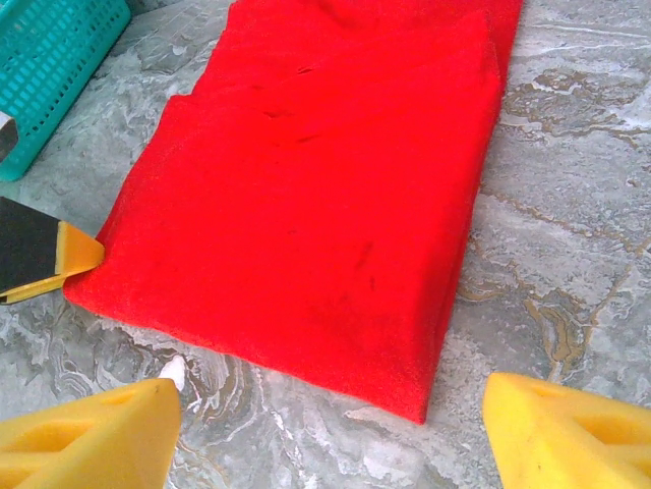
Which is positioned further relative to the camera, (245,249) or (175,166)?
(175,166)

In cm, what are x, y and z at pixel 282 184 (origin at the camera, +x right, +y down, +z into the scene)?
(-2.8, -3.8, 25.1)

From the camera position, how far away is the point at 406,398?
16.4cm

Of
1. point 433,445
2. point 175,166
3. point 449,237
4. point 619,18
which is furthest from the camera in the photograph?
point 175,166

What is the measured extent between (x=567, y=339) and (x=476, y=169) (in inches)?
3.62

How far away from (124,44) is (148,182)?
0.328 meters

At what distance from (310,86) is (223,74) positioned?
9.8 centimetres

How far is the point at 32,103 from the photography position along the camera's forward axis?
0.434m

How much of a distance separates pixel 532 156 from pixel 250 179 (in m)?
0.166

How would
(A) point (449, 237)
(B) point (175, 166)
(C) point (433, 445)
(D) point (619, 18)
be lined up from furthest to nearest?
(B) point (175, 166), (D) point (619, 18), (A) point (449, 237), (C) point (433, 445)

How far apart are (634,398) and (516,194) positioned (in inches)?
3.80

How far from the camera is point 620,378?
141 mm

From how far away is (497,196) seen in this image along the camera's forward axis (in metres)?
0.195

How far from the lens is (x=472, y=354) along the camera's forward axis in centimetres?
16.6

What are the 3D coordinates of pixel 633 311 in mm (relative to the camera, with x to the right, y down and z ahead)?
(117, 25, 150)

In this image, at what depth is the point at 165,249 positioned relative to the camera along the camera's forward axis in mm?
255

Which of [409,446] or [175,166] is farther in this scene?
[175,166]

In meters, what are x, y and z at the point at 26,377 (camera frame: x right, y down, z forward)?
(-0.212, 0.094, 0.278)

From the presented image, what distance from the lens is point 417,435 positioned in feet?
0.525

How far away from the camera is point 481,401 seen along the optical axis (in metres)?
0.156

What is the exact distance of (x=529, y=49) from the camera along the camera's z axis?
23.0 centimetres

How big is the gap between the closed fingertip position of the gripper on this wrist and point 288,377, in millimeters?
109

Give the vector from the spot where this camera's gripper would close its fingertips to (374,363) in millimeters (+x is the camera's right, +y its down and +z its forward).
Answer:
(20, 17, 83)

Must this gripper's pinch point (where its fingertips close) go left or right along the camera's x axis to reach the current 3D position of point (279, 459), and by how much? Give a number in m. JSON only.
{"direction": "left", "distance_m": 0.023}

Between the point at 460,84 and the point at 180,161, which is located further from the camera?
the point at 180,161

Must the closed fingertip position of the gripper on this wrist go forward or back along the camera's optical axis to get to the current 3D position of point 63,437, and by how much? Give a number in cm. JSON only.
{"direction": "back", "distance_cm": 2.2}

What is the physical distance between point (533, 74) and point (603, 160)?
0.069 m
